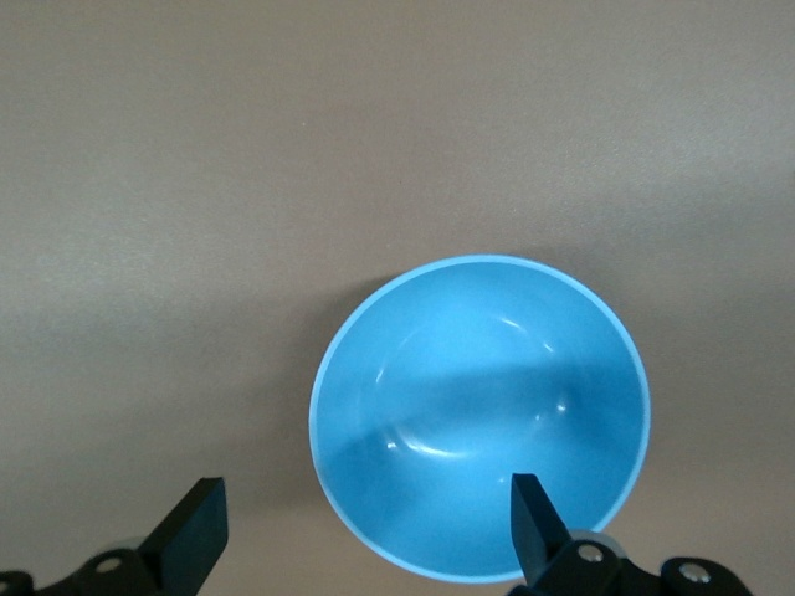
Aligning with the blue bowl @ (485, 369). Lateral correction? Vertical correction in centimetres? Roughly is fine. Count right and up as positive. -> 5, 2
If the hand keeps moving straight where it points, how far until the fingertips are level with the blue bowl @ (485, 369) in centimetres? Roughly is fine. -> 7
